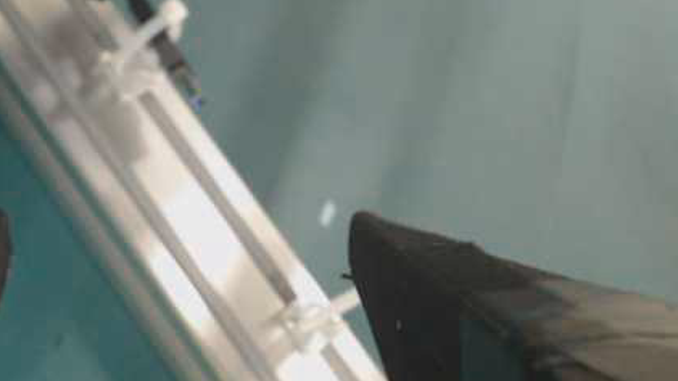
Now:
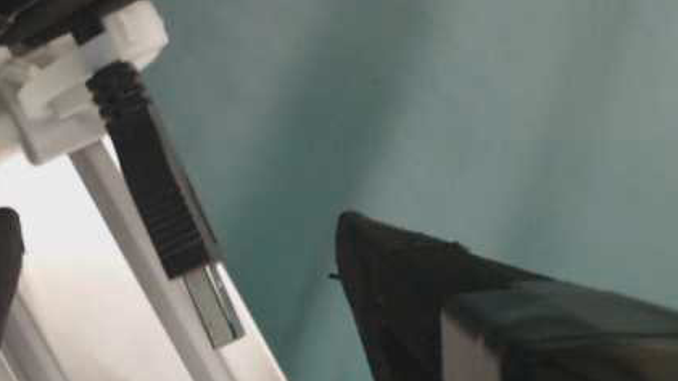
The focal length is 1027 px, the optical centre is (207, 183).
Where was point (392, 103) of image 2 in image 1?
[308, 95]
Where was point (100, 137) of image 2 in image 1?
[151, 90]
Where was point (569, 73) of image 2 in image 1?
[417, 80]
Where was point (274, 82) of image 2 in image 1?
[240, 83]
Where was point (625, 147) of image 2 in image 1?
[458, 120]
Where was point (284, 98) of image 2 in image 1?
[246, 91]
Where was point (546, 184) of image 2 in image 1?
[408, 138]
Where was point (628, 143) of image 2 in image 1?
[460, 119]
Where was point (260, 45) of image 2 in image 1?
[230, 65]
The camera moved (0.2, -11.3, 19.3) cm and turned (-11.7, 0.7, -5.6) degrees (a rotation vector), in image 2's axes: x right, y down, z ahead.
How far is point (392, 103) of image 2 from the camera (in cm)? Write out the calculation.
Same point in image 1: (308, 95)
Lens distortion: small
With the camera's turn undone = (308, 95) rotated by (11.7, -0.7, 5.6) degrees = (318, -112)
Disparity in y = -112 - 103 = -215 px
Pixels from centre = -112 - 183 = -295 px
Depth = (focal length * move down - pixels from centre * move ahead) / disparity = (1027 * (-11.3) - (-295) * 19.3) / (-215) = (-11605.1 - (-5693.5)) / (-215) = -5911.6 / (-215) = 27.5 cm
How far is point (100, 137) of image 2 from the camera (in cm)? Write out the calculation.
Same point in image 1: (151, 90)
Lens distortion: small
With the camera's turn undone = (151, 90) rotated by (11.7, -0.7, 5.6) degrees = (156, -134)
Disparity in y = -134 - 137 = -271 px
Pixels from centre = -134 - 183 = -317 px
Depth = (focal length * move down - pixels from centre * move ahead) / disparity = (1027 * (-11.3) - (-317) * 19.3) / (-271) = (-11605.1 - (-6118.1)) / (-271) = -5487 / (-271) = 20.2 cm
